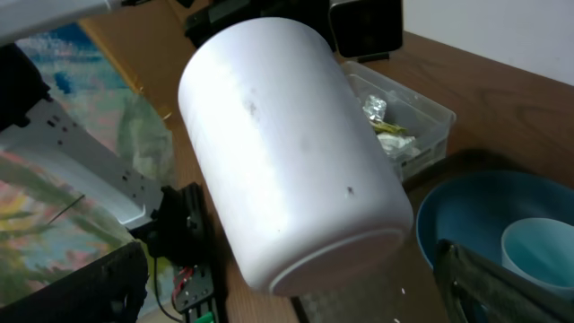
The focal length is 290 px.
Q: how far left or right do the fingers have to go to be in line with the light blue plastic cup near (x=536, y=237)
I need it in mm.
A: 276 mm right
Q: Is the big round blue plate near (x=469, y=209) located on the left relative to the gripper in this image? Answer yes or no.
A: no
Q: how far is the big round blue plate near (x=469, y=209) in front of gripper along the direction its pointing
I need it in mm.
A: 286 mm
